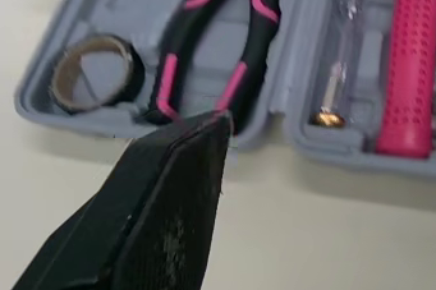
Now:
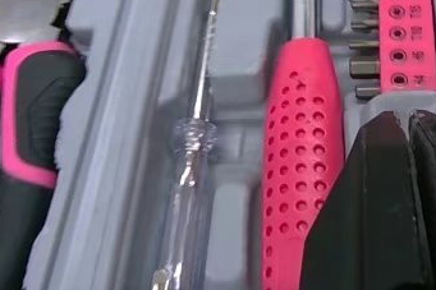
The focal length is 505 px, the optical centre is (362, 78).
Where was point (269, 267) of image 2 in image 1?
[393, 71]
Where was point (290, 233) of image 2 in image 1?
[407, 55]
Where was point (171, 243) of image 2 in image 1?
[342, 53]
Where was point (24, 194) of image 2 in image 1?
[265, 22]
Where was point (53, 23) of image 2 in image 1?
out of view
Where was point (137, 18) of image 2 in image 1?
out of view
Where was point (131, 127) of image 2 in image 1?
out of view
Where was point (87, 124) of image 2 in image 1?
out of view
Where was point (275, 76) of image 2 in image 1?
out of view
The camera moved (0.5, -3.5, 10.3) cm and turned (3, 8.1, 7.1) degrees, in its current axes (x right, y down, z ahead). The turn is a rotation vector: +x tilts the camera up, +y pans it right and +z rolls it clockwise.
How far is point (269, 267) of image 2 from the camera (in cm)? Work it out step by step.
Match in image 1: (393, 71)
Lens distortion: small
With the camera's turn undone = (393, 71) rotated by (-3, -8.1, -7.1) degrees = (322, 98)
Parallax in y = 98 - 267 = -169 px
Pixels from centre = 98 - 78 = 20 px
Depth = (focal length × move down - pixels from centre × move ahead) / parallax = (505 × (-3.5) - 20 × 10.3) / (-169) = (-1767.5 - 206) / (-169) = -1973.5 / (-169) = 11.7 cm
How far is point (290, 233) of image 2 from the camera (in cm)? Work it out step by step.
Match in image 1: (407, 55)
Lens distortion: small
With the camera's turn undone = (407, 55) rotated by (-3, -8.1, -7.1) degrees = (334, 81)
Parallax in y = 81 - 233 = -152 px
Pixels from centre = 81 - 78 = 3 px
Depth = (focal length × move down - pixels from centre × move ahead) / parallax = (505 × (-3.5) - 3 × 10.3) / (-152) = (-1767.5 - 30.9) / (-152) = -1798.4 / (-152) = 11.8 cm
